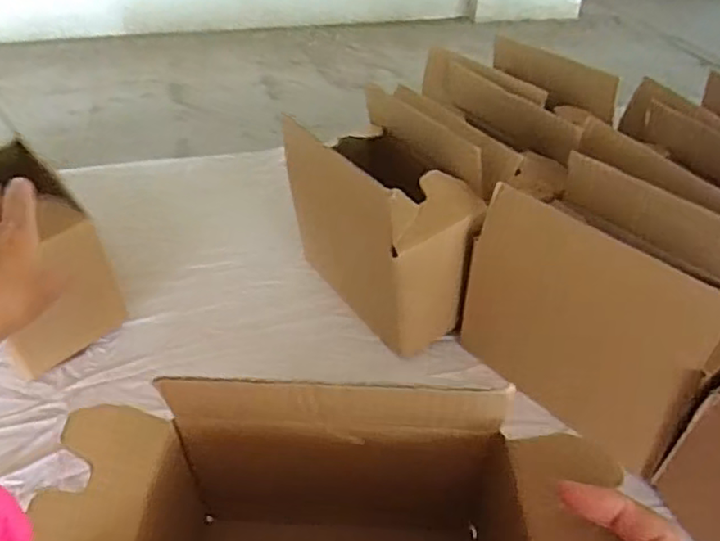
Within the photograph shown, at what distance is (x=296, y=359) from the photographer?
0.559m

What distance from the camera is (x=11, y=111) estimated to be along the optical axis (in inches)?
97.89

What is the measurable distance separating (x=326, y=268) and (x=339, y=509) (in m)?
0.234

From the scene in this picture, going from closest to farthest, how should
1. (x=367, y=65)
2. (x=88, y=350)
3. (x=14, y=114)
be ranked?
(x=88, y=350) → (x=14, y=114) → (x=367, y=65)

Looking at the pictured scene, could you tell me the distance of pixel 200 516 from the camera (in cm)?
41.6

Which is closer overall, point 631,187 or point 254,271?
point 631,187

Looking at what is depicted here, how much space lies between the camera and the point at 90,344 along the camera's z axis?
1.813 feet

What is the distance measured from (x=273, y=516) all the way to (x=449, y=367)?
0.192 m

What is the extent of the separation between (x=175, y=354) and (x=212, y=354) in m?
0.032

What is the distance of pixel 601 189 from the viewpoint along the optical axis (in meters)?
0.477

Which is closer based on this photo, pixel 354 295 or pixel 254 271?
pixel 354 295

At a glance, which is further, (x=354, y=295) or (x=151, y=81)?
(x=151, y=81)

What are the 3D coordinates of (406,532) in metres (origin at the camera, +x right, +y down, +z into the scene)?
(0.031, 0.175, 0.418)

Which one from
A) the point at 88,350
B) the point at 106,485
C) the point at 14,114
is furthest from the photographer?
the point at 14,114

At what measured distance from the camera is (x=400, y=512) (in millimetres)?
429

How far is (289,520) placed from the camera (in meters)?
0.427

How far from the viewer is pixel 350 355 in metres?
0.555

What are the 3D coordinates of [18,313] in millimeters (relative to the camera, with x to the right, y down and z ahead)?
(-195, 25, 356)

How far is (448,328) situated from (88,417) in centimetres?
32.4

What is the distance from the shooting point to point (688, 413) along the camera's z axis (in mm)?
392

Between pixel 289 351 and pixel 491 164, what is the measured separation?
0.240 metres

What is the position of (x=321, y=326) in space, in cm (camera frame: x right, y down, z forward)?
(-3.6, 5.2, 58.5)

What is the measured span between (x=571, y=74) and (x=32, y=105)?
2.490m
